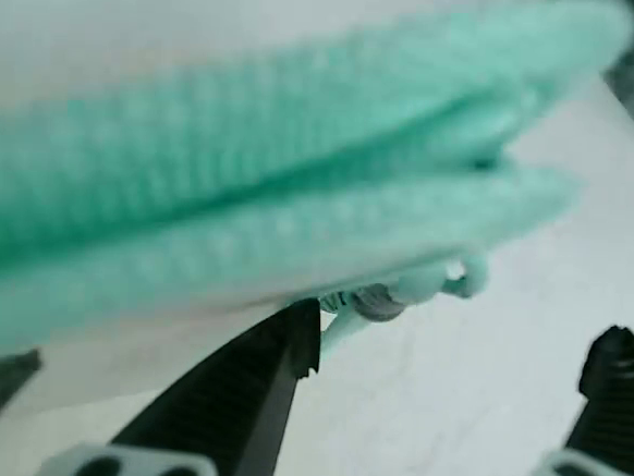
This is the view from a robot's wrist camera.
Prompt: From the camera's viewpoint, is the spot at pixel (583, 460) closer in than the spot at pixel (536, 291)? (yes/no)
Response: Yes

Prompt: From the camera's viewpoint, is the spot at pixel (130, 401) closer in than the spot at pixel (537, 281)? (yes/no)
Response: Yes

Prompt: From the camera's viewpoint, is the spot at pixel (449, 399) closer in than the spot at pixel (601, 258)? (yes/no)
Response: Yes

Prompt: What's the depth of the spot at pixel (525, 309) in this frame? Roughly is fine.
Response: Approx. 0.28 m

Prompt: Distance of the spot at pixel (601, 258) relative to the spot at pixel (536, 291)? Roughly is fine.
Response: Approx. 0.05 m

